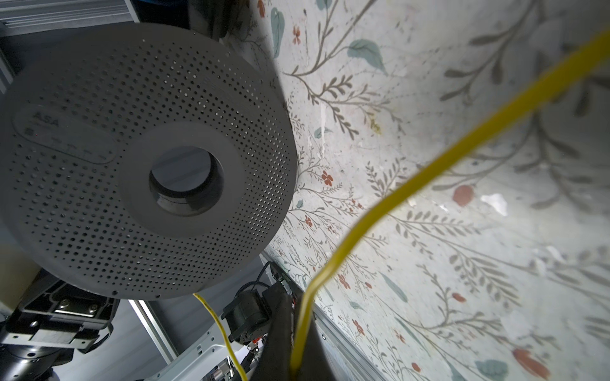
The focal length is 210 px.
Input: Point [252, 59] vs point [507, 287], which is nearer the lens?
Output: point [507, 287]
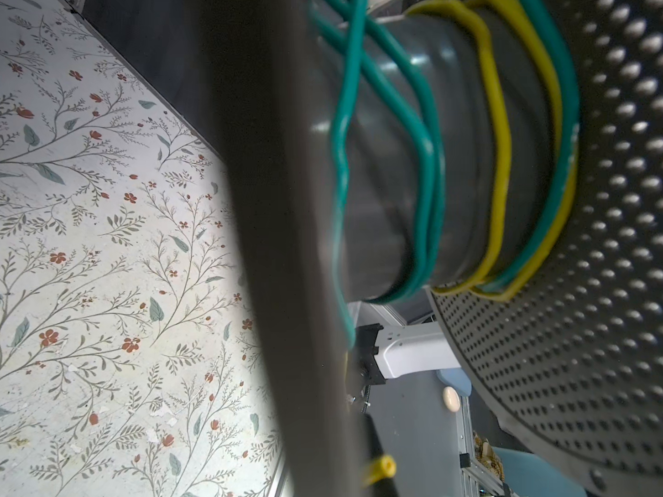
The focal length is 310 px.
Input: Point [179, 266] vs point [434, 391], which is nearer the lens?
Output: point [179, 266]
